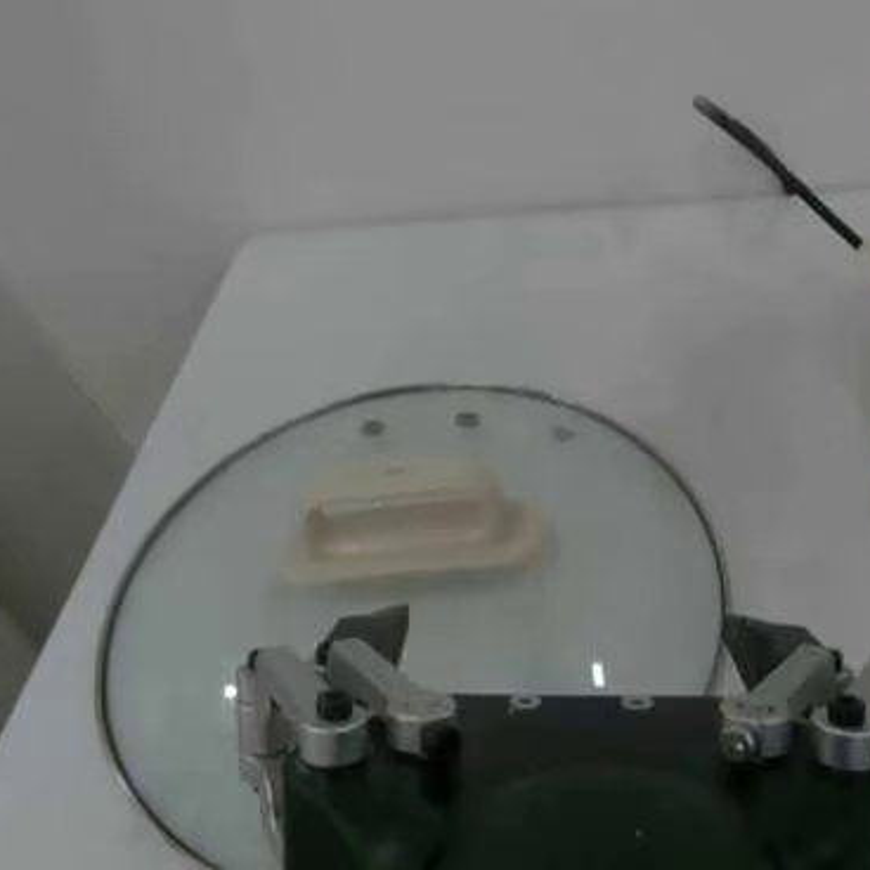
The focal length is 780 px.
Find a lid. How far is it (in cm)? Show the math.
Pixel: (466, 502)
Opposite edges: (99, 716), (680, 482)
Size in pixels = √((680 − 99)² + (716 − 482)²) = 626 px
Physical size ≈ 28.6 cm
Distance = focal length × physical size / size in pixels = 780 × 28.6 / 626 = 35.6 cm
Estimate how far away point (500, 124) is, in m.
0.60
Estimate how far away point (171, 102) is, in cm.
56.9
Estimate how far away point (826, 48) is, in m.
0.58
